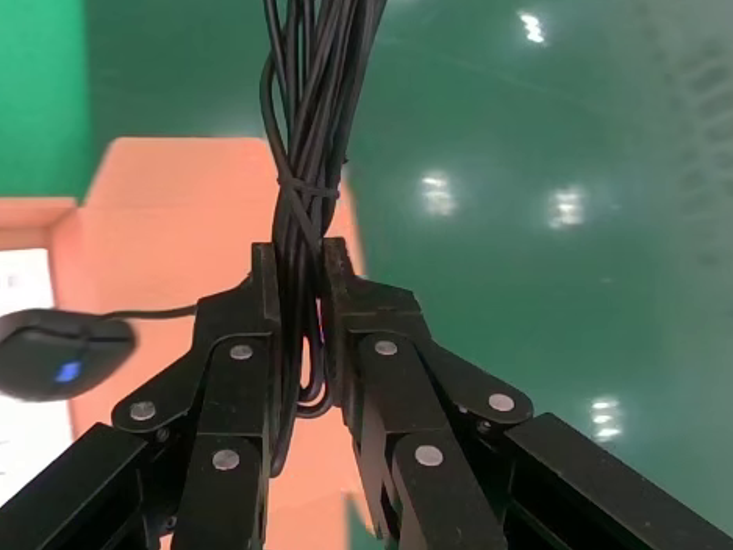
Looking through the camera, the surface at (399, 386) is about 10.6 cm away.
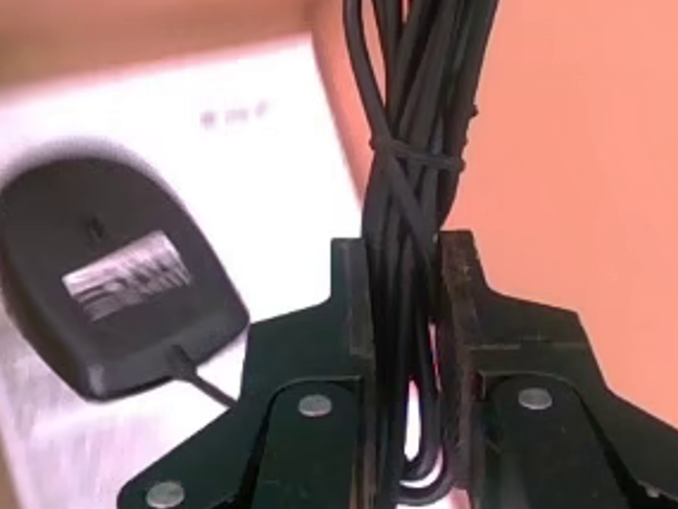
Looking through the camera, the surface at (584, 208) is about 37.4 cm away.
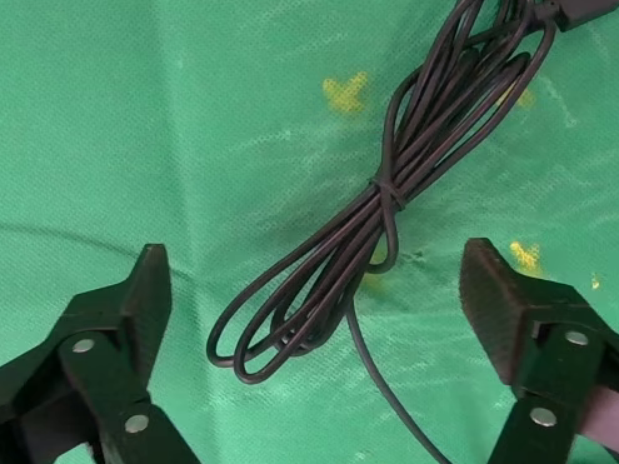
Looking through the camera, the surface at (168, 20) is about 16.8 cm away.
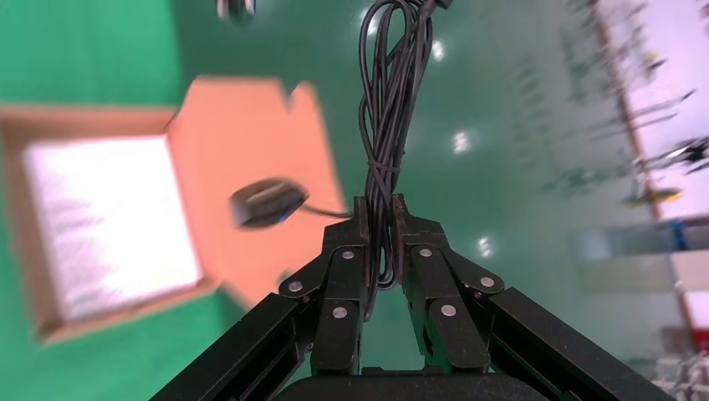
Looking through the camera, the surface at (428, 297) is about 9.3 cm away.
